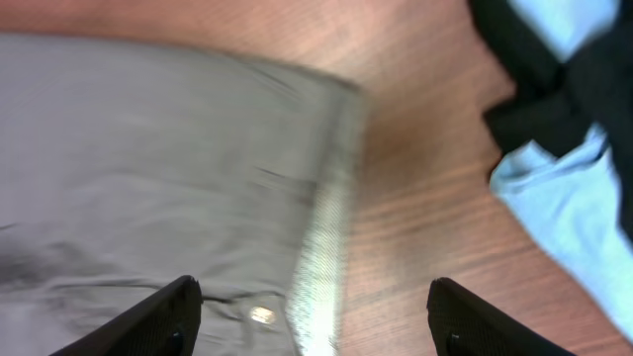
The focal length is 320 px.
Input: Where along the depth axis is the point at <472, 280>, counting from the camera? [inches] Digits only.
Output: 9.6
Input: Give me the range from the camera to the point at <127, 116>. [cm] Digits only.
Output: 25.2
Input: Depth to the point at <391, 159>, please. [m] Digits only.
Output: 0.230
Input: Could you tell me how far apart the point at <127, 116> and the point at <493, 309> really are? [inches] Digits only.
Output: 10.7
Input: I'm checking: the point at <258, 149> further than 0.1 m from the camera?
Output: yep
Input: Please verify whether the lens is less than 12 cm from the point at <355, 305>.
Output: nope
